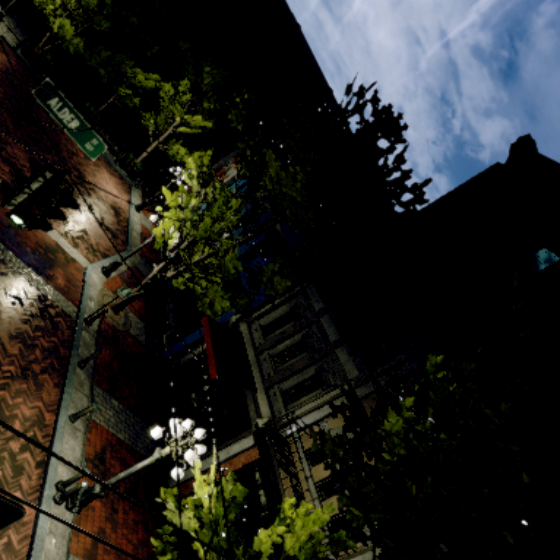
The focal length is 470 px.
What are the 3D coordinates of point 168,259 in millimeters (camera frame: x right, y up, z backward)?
(-3873, 701, -15717)

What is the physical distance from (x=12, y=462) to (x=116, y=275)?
409 inches

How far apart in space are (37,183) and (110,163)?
21.9m

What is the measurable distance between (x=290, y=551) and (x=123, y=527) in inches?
207

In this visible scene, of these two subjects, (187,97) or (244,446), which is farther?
(187,97)

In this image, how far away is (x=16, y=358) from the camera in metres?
10.8

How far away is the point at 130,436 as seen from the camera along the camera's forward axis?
13.1m

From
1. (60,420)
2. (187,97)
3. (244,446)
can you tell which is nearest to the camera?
(60,420)

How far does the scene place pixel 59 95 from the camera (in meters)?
9.23

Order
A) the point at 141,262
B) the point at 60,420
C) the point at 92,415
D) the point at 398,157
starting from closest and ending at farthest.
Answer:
the point at 60,420 → the point at 92,415 → the point at 398,157 → the point at 141,262

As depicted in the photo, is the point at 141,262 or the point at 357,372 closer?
the point at 357,372

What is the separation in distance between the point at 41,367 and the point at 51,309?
2.45 meters

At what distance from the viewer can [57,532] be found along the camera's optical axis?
885 centimetres

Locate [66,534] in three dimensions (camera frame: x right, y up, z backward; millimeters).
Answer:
(-4530, -5390, -9027)

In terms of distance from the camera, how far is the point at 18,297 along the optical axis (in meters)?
12.2

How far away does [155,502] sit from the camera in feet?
40.8

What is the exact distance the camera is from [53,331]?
42.0 feet

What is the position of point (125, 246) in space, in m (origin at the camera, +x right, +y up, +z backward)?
(-7.40, 1.60, -21.42)

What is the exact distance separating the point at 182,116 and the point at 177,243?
41.0 ft

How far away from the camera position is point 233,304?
51.4ft

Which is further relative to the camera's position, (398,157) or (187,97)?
(187,97)

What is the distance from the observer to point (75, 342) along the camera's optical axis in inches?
519

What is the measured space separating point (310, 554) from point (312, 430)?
2756 mm
